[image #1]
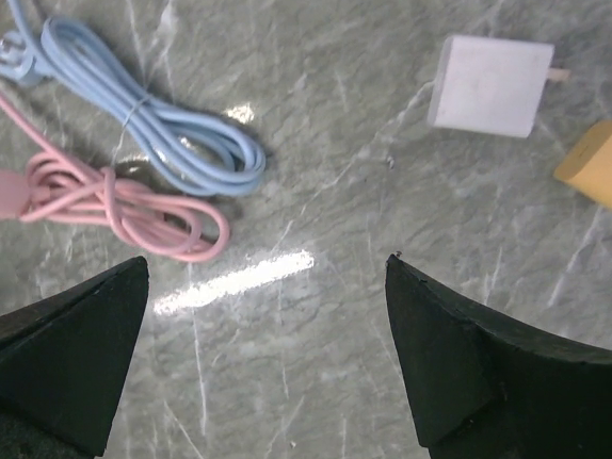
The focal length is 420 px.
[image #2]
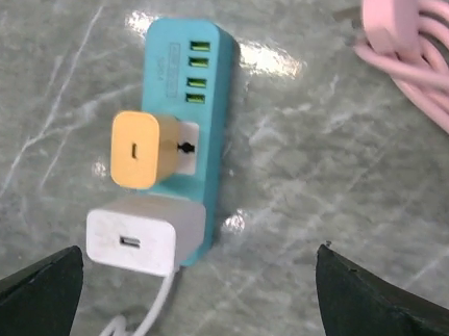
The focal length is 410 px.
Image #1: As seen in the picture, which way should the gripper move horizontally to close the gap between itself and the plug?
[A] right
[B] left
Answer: [B]
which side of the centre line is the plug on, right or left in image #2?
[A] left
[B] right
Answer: [B]
